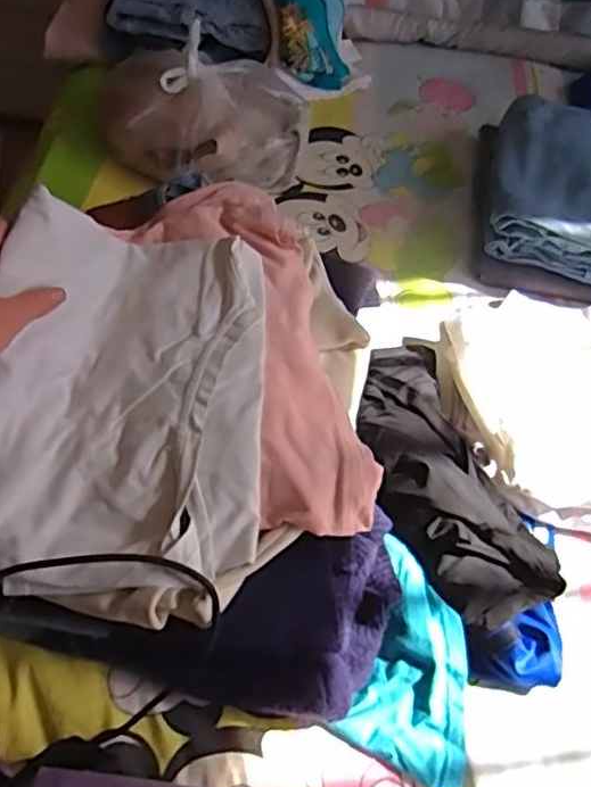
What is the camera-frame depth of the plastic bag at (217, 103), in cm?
86.6
